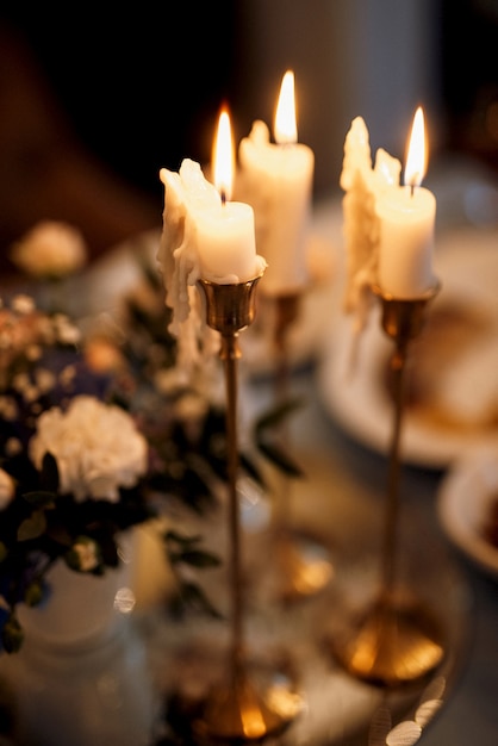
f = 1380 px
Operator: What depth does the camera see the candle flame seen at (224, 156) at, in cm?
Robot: 52cm.
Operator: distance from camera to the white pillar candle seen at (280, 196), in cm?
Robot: 59cm.
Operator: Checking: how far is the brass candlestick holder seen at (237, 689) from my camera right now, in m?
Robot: 0.61m.
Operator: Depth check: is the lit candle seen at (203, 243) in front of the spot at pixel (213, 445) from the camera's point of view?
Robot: Yes.
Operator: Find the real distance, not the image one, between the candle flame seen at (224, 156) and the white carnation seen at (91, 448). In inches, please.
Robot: 5in.
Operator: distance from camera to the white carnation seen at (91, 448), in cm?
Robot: 55cm.
